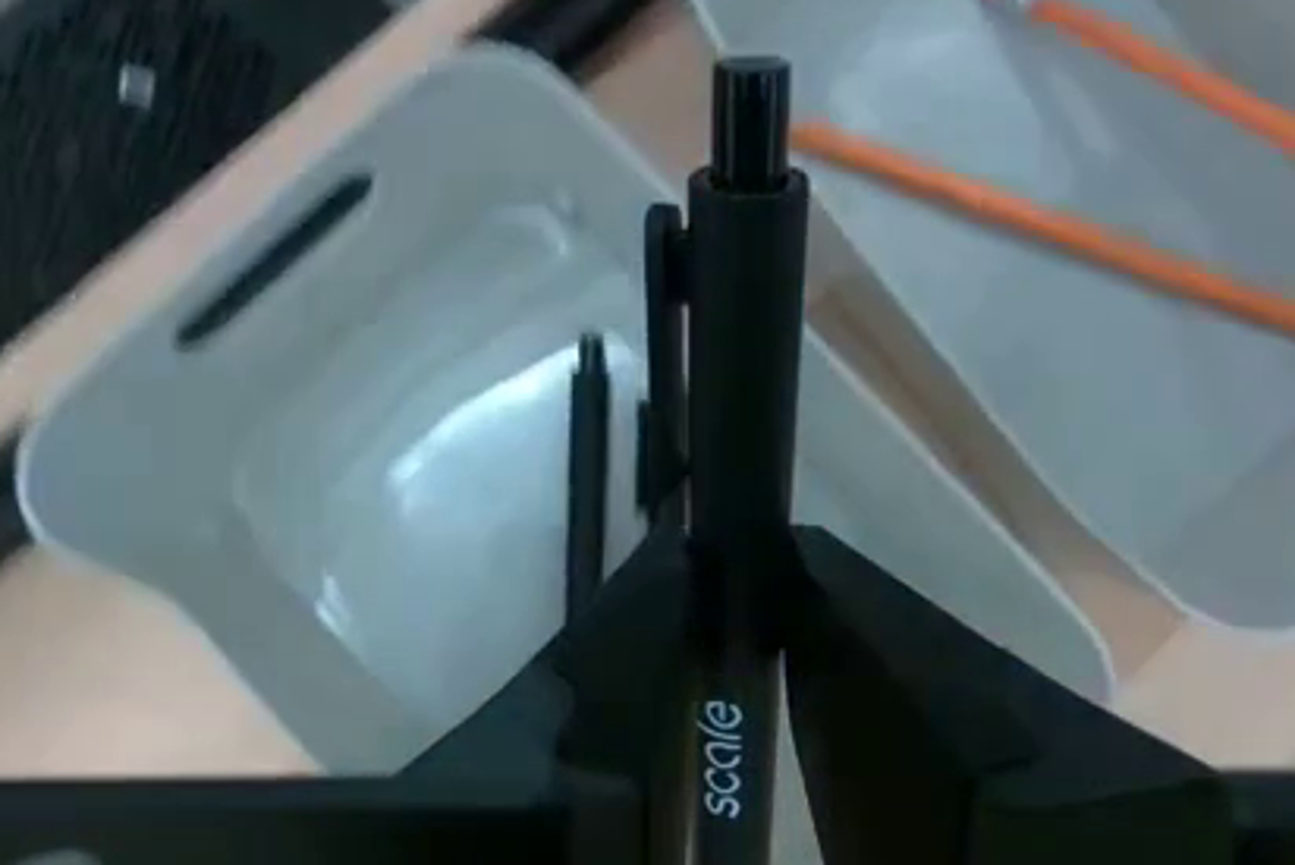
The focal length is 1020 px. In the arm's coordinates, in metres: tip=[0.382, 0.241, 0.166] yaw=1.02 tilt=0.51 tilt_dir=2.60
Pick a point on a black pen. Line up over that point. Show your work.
Black pen: at (730, 357)
Going straight down, the gripper lands at: (733, 577)
Gap right in the image ≈ -0.001 m
Gap up in the image ≈ 0.019 m
Image right, in the arm's axes = (cos(yaw), sin(yaw)) = (cos(1.02), sin(1.02)) = (0.523, 0.852)
Image up, in the arm's axes = (-sin(yaw), cos(yaw)) = (-0.852, 0.523)
Move = gap right * image right + gap up * image up = -0.001 * (0.523, 0.852) + 0.019 * (-0.852, 0.523) = (-0.017, 0.009) m
Goal = tip + move = (0.382, 0.241) + (-0.017, 0.009) = (0.365, 0.250) m
Distance to move = sqrt((-0.017)^2 + 0.009^2) = 0.019 m
Lined up to begin with (within 0.02 m)? 0.019 < 0.02, so yes
